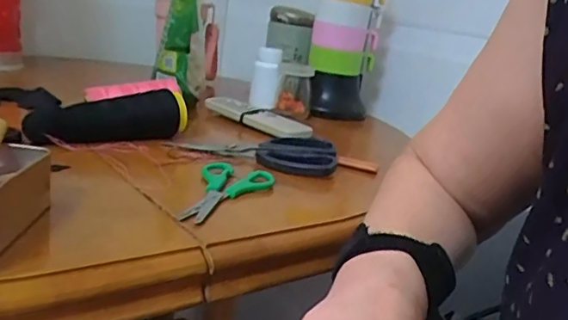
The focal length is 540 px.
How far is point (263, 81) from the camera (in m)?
0.741
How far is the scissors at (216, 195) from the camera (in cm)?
44.3
